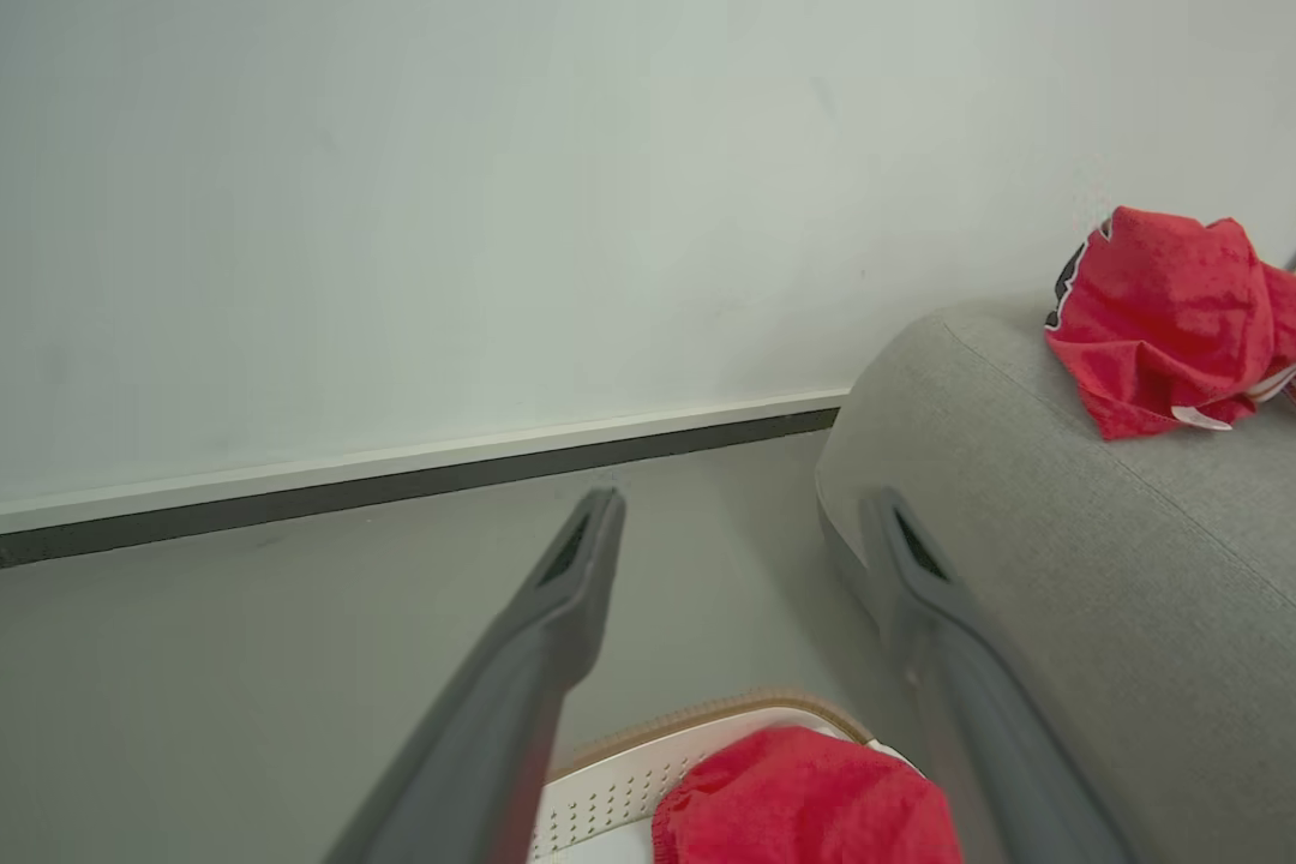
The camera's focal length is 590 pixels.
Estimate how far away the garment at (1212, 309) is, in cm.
38.0
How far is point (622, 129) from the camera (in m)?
0.503
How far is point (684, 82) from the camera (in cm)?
50.1
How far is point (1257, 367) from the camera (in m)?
0.348
